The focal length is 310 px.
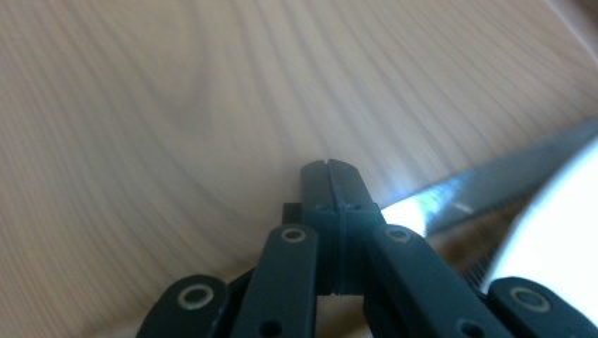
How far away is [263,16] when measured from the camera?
122mm

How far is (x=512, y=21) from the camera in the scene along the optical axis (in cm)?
11.8

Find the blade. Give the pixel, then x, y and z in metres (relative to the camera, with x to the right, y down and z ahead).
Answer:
(466, 193), at (0.062, 0.009, 0.112)

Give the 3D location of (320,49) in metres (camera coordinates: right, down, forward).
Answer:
(0.009, -0.046, 0.119)

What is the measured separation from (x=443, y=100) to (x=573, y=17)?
0.058 m

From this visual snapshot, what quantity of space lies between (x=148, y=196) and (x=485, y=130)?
0.130 metres

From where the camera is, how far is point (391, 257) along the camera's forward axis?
0.205 ft

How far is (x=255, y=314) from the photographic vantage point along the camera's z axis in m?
0.048

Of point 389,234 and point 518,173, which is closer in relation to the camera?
point 389,234

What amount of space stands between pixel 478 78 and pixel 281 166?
8.2 centimetres

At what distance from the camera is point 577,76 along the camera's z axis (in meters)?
0.115

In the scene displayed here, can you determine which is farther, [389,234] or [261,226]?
[261,226]

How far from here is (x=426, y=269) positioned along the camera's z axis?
0.059m

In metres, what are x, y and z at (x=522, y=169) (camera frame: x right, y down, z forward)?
(0.083, 0.000, 0.112)

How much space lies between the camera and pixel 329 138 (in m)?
0.116

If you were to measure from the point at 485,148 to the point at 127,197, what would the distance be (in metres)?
0.136

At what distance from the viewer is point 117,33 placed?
12.4 cm
